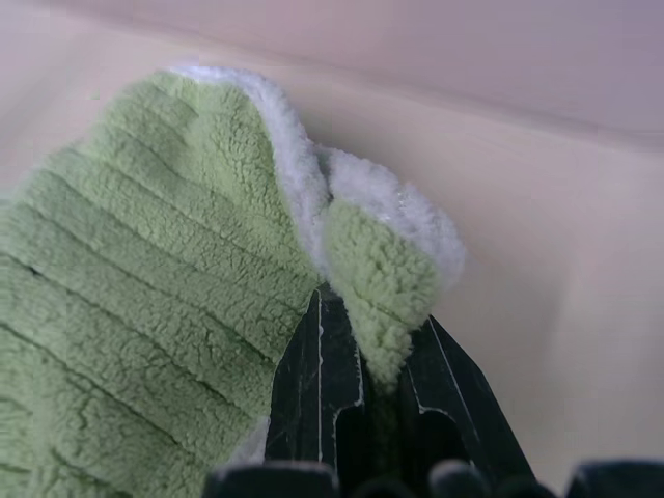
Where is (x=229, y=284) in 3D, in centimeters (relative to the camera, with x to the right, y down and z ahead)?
(-2.2, 0.9, 9.5)

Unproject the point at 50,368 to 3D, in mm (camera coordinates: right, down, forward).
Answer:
(-54, 24, 80)

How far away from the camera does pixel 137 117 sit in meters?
0.111

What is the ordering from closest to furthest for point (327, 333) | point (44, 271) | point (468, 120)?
point (327, 333) < point (44, 271) < point (468, 120)

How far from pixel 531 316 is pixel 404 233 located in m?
0.074

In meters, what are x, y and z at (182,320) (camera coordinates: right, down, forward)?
(-0.031, 0.016, 0.089)

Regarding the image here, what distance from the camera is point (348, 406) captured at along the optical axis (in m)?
0.058

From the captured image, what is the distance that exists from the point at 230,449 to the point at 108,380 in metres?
0.028

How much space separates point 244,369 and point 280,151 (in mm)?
50

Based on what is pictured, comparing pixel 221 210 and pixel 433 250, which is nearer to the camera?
pixel 433 250

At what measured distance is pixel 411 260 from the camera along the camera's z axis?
0.224 feet

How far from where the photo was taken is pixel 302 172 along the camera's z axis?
0.092 metres

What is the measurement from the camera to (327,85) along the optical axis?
181 millimetres

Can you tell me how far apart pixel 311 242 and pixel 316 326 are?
0.026 meters

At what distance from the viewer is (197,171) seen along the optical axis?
108 millimetres

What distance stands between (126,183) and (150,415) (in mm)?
57

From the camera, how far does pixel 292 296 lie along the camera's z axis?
94mm

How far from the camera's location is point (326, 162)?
9.3cm

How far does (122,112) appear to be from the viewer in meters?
0.112

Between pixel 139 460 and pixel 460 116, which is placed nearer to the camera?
pixel 139 460

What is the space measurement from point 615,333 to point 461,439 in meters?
0.089

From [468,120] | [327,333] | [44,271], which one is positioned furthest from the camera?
[468,120]
